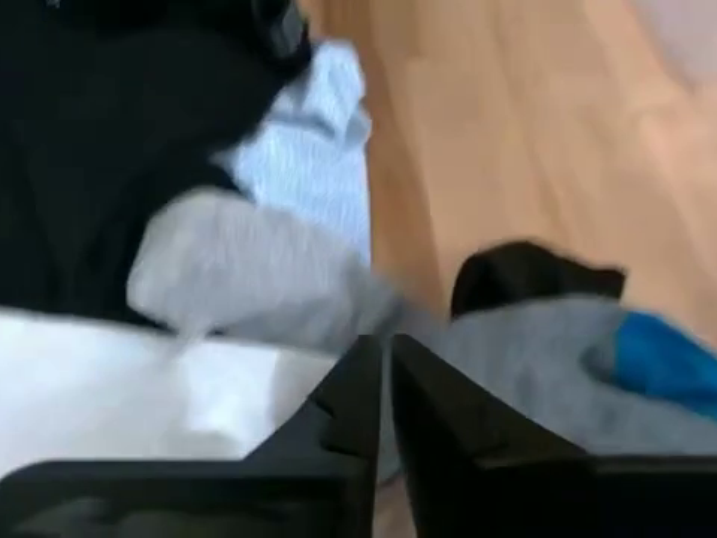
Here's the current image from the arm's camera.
Prompt: Checking: how far is the surface at (625, 299) from the surface at (79, 82), in inches? No need to be exact. Answer in a sentence.
Response: A string stretched from the surface at (625, 299) to the surface at (79, 82) would measure 11 in.

Prompt: Distance from camera to the surface at (483, 214): does it exceed 20 in?
Response: No

Prompt: Depth estimate for the surface at (42, 354), please. Give it in inches. No need to be exact. Answer in a sentence.
Response: The z-distance from the camera to the surface at (42, 354) is 6 in.

